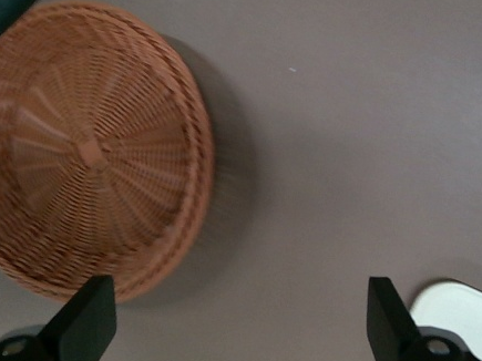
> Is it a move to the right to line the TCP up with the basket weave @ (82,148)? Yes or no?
No
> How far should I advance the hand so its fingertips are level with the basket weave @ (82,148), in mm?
Approximately 292 millimeters
